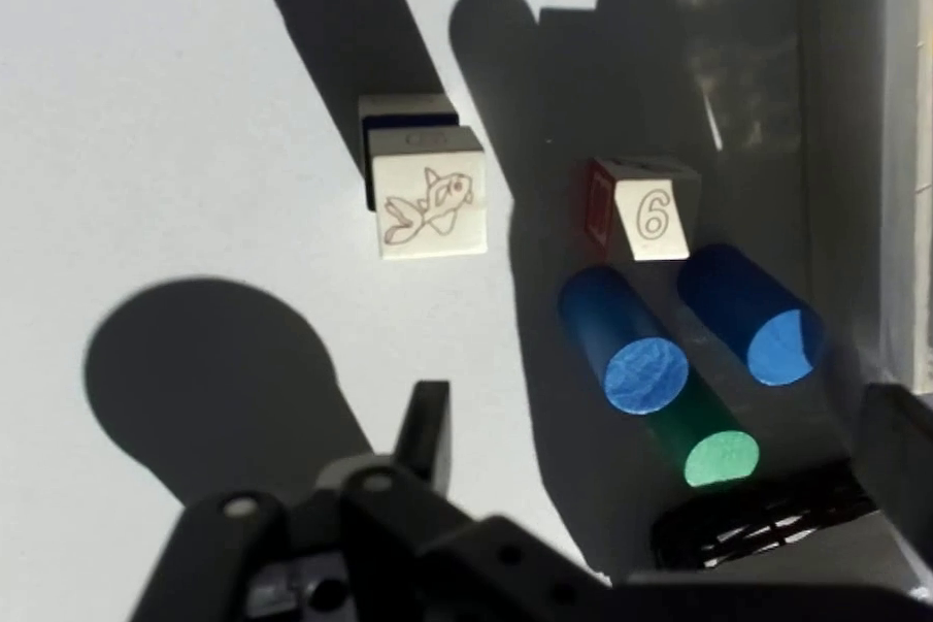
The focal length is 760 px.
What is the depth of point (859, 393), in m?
0.28
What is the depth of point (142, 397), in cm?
28.0
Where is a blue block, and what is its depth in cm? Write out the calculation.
Location: (646, 375)
Edge pixels: (589, 366), (653, 314)
Size in the image = sqrt((653 - 589)^2 + (366 - 314)^2) = 82 px
Actual size: about 2.7 cm
Distance = focal length * actual size / size in the image = 760 * 2.7 / 82 = 25.0 cm
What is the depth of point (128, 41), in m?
0.23
